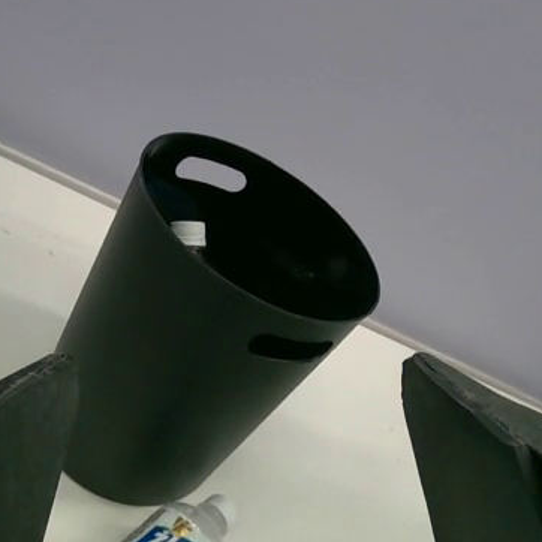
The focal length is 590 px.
the bin at [169, 336] along-axis offset from the gripper tips: 13.1 centimetres
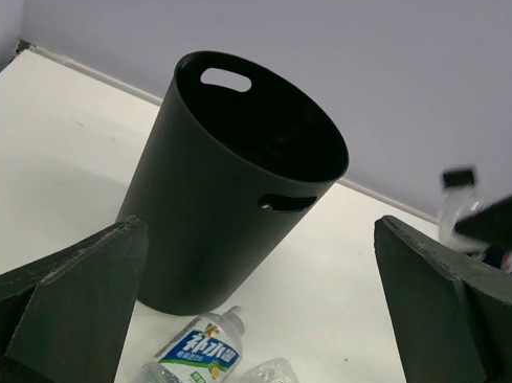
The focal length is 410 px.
the bin at [232, 193] along-axis offset from the gripper tips: 12.5 centimetres
